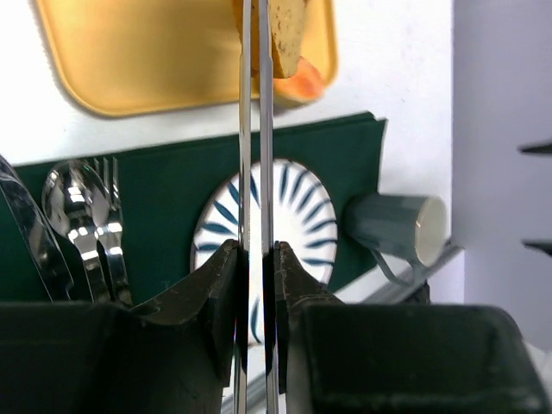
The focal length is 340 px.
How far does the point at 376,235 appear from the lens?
41.7 cm

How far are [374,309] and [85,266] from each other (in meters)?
0.266

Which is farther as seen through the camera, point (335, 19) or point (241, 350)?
point (335, 19)

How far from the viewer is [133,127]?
277 millimetres

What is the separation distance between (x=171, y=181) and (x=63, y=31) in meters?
0.130

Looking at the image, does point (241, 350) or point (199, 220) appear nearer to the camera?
point (241, 350)

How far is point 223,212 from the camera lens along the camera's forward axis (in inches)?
12.89

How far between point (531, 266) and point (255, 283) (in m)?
0.652

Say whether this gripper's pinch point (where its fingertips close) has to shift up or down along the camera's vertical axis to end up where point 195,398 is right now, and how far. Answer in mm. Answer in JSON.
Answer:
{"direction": "down", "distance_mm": 20}

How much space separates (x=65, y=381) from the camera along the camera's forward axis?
0.096 ft

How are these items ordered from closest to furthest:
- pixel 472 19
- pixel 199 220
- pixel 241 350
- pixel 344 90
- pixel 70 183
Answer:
pixel 241 350 < pixel 70 183 < pixel 199 220 < pixel 344 90 < pixel 472 19

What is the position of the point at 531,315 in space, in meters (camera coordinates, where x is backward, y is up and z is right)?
(-0.728, -0.228, 0.570)

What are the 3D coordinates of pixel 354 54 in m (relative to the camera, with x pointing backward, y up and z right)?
(-0.450, 0.208, 0.114)

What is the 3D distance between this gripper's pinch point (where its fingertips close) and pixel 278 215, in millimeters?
228

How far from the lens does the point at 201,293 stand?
87 millimetres

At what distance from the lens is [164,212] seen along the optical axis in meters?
0.290

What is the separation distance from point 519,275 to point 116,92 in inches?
32.88

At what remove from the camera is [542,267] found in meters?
0.683

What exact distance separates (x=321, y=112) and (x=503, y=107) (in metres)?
0.433

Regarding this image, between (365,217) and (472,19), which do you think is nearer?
(365,217)

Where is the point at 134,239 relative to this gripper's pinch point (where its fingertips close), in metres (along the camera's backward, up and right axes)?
(-0.127, -0.007, -0.105)

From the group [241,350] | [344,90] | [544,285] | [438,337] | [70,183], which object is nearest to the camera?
[438,337]

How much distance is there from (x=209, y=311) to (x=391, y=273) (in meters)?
0.423

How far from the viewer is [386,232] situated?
404 mm

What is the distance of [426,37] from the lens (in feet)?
1.858

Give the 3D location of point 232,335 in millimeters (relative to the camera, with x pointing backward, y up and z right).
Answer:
(-101, -37, -11)

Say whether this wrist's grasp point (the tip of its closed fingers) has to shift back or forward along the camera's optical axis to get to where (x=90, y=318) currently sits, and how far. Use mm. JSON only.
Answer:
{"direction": "back", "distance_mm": 117}
